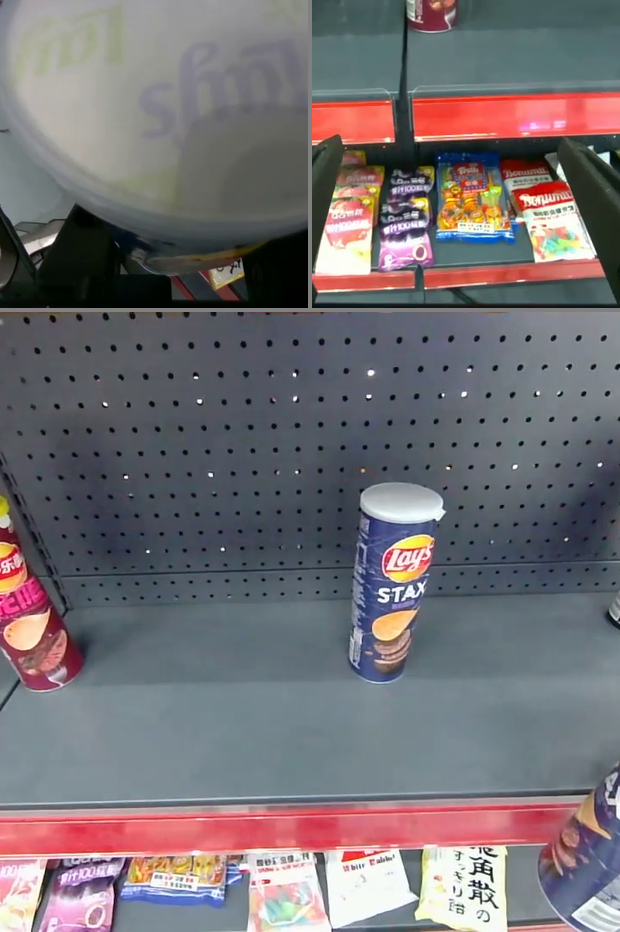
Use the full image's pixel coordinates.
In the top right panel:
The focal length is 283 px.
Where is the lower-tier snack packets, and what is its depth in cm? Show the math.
Position in the image: (470, 197)
Opposite edges: (438, 197), (506, 197)
Apparent size = 506 - 438 = 68 px
Actual size: about 15.5 cm
Distance = focal length * actual size / apparent size = 283 * 15.5 / 68 = 64.5 cm
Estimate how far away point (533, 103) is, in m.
0.259
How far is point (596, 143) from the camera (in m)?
0.749
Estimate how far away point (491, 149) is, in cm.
73.2
